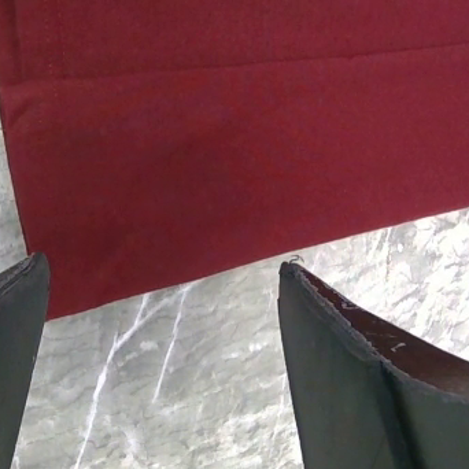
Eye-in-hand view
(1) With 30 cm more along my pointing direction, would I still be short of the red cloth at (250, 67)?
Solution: no
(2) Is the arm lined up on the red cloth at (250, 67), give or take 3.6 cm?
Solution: no
